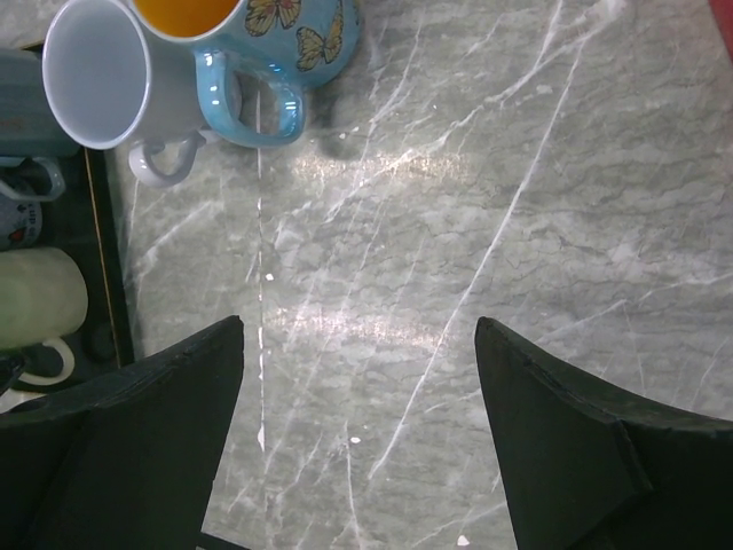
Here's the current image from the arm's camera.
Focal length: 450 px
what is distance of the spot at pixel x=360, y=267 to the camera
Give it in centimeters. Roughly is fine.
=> Roughly 32 centimeters
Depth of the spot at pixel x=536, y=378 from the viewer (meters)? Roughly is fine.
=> Roughly 0.09 meters
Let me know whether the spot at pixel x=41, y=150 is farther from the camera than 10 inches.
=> Yep
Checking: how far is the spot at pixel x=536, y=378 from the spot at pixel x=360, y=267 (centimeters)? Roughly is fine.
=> Roughly 24 centimeters
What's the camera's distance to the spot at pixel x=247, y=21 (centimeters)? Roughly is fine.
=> Roughly 21 centimeters
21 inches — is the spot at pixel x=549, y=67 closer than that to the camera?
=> Yep
